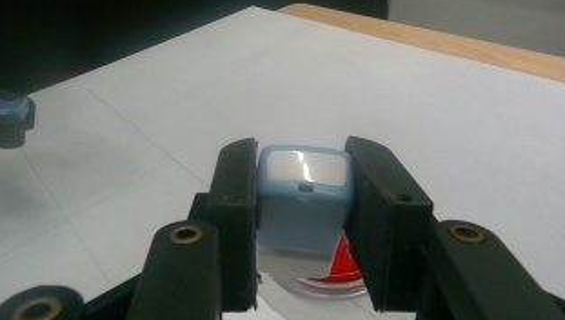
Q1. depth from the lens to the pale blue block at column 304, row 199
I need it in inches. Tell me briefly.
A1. Close to 3.5 inches.

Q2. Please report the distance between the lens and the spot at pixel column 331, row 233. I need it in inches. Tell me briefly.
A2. About 3.8 inches from the camera.

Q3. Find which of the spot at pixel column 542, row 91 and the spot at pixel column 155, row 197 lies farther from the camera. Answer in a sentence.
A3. The spot at pixel column 542, row 91 is further.

